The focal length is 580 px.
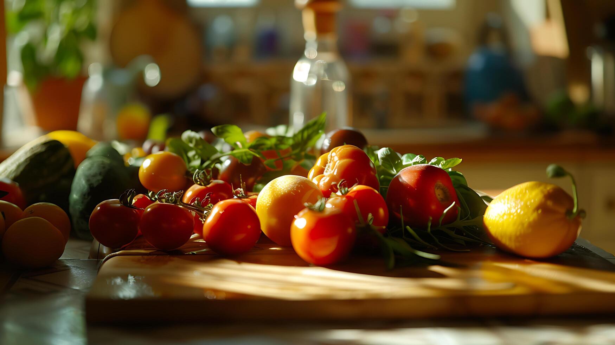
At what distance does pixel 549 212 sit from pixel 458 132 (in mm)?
1825

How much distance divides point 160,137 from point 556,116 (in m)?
1.67

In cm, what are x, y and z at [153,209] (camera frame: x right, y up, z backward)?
(-18, -4, -69)

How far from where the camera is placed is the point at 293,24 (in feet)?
8.75

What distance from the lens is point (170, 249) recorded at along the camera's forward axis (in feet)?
2.30

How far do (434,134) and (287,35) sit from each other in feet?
2.73

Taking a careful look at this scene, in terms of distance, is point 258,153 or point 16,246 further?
point 258,153

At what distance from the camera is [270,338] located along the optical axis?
494mm

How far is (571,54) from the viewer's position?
2.49m

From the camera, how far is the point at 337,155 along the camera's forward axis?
2.46 feet

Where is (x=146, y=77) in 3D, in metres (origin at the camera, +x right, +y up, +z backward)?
(-0.64, 0.38, -2.31)

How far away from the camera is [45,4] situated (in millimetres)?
2215

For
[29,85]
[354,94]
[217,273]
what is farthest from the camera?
[354,94]

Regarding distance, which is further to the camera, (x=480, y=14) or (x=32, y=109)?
(x=480, y=14)

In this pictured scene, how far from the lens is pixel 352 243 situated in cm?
63

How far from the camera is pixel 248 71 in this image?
2578mm

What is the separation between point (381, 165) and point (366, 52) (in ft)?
6.44

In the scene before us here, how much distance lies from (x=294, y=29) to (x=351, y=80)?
1.16 feet

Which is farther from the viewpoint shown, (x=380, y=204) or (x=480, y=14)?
(x=480, y=14)

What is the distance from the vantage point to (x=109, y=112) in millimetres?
2125

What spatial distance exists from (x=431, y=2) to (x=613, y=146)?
3.83ft

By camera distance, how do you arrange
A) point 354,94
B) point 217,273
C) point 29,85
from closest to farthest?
point 217,273, point 29,85, point 354,94

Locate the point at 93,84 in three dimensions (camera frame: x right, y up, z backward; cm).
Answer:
(-79, 33, -215)
